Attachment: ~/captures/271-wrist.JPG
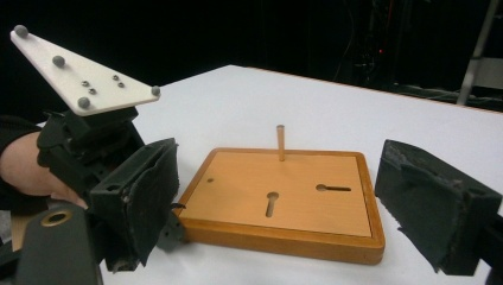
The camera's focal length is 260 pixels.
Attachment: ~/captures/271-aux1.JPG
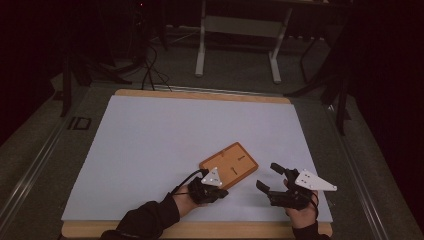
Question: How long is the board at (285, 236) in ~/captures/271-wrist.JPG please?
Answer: My estimate is 6.7 inches.

